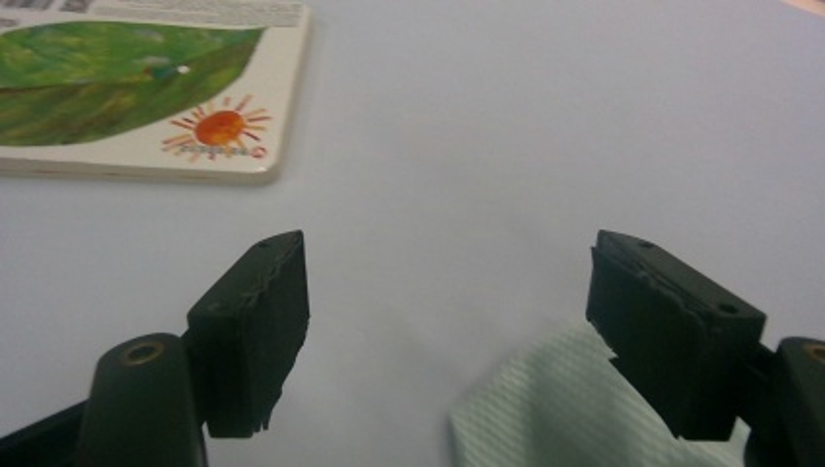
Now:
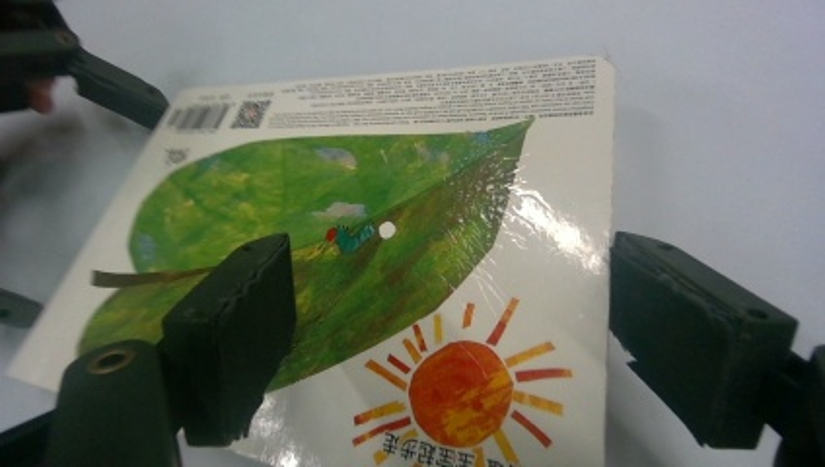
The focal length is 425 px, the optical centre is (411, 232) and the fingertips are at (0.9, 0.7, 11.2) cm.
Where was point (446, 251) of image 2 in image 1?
[217, 78]
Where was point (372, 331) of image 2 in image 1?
[174, 109]
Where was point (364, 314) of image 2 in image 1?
[169, 103]
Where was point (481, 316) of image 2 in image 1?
[233, 101]
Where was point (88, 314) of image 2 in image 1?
out of view
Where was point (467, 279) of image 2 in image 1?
[228, 88]
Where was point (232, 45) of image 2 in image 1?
out of view
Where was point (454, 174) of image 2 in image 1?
[224, 47]
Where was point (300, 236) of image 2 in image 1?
[125, 71]
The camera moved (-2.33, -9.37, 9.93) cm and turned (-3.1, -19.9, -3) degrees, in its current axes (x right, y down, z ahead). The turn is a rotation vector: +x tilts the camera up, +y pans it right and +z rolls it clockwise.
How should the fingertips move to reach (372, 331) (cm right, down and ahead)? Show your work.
Match in image 1: (174, 109)
Lens distortion: small
Corrected for the turn = (174, 109) rotated by (3.1, 19.9, 3) degrees = (346, 92)
Parallax in y = 92 - 331 = -239 px
Pixels from centre = 92 - 232 = -140 px
Depth = (focal length × move down - pixels from centre × move ahead) / parallax = (425 × (-9.37) - (-140) × 9.93) / (-239) = (-3982.25 - (-1390.2)) / (-239) = -2592.05 / (-239) = 10.8 cm
Right of the camera = (x - centre x) × depth / focal length = (372 - 411) × 10.8 / 425 = -1.0 cm
Down from the camera = (y - centre y) × depth / focal length = (331 - 232) × 10.8 / 425 = 2.5 cm
Offset = (right, down, depth) - fingertips = (-1.0, 2.5, 10.8) - (0.9, 0.7, 11.2) = (-1.9, 1.8, -0.4) cm
If I closed now, would that point be between the fingertips? maybe
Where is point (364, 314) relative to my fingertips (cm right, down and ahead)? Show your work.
Match in image 1: (169, 103)
Lens distortion: small
Corrected for the turn = (169, 103) rotated by (3.1, 19.9, 3) degrees = (342, 86)
Parallax in y = 86 - 314 = -228 px
Pixels from centre = 86 - 232 = -146 px
Depth = (focal length × move down - pixels from centre × move ahead) / parallax = (425 × (-9.37) - (-146) × 9.93) / (-228) = (-3982.25 - (-1449.78)) / (-228) = -2532.47 / (-228) = 11.1 cm
Right of the camera = (x - centre x) × depth / focal length = (364 - 411) × 11.1 / 425 = -1.2 cm
Down from the camera = (y - centre y) × depth / focal length = (314 - 232) × 11.1 / 425 = 2.1 cm
Offset = (right, down, depth) - fingertips = (-1.2, 2.1, 11.1) - (0.9, 0.7, 11.2) = (-2.1, 1.4, -0.1) cm
If I closed now, would that point be between the fingertips? maybe
